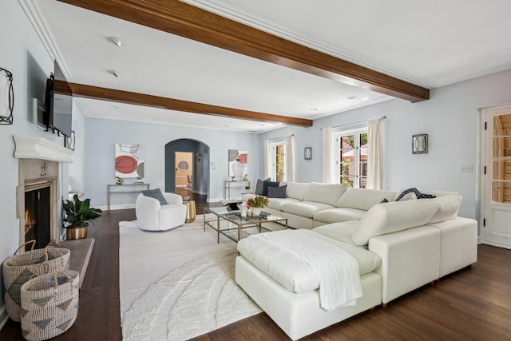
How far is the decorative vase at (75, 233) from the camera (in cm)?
358.6
